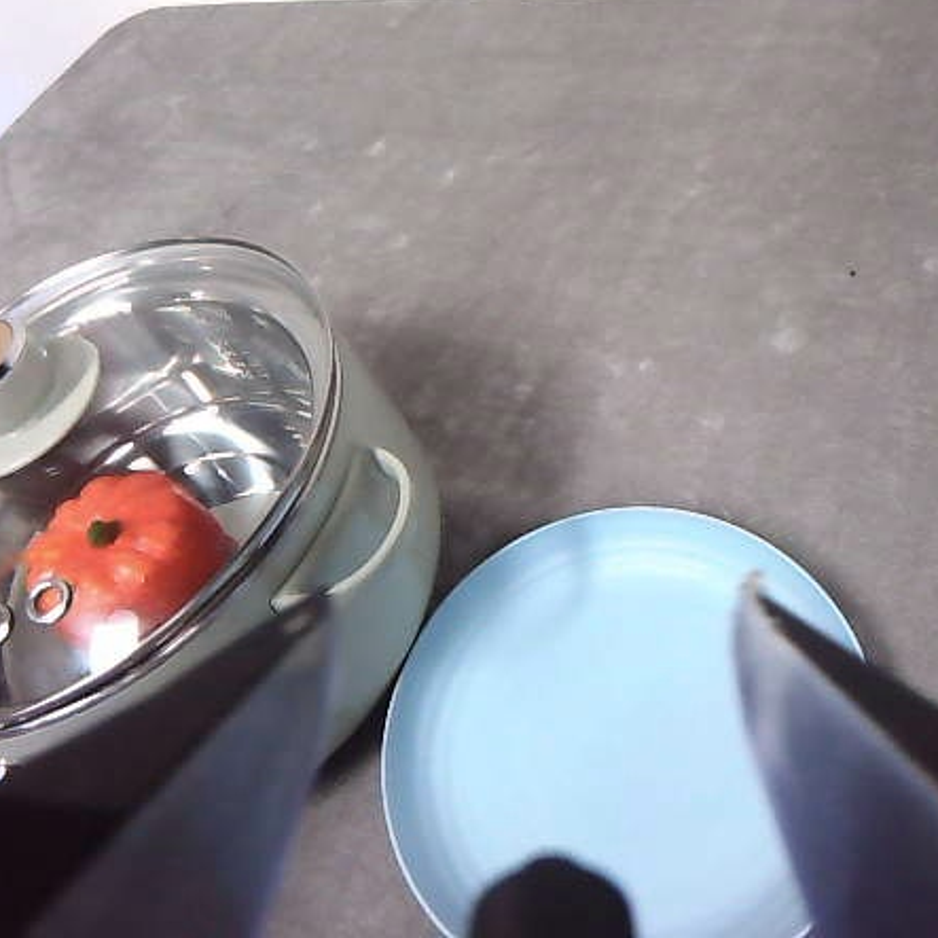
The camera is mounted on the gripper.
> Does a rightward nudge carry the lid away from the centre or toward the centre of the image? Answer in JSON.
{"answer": "toward the centre"}
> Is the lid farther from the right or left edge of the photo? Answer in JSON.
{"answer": "right"}
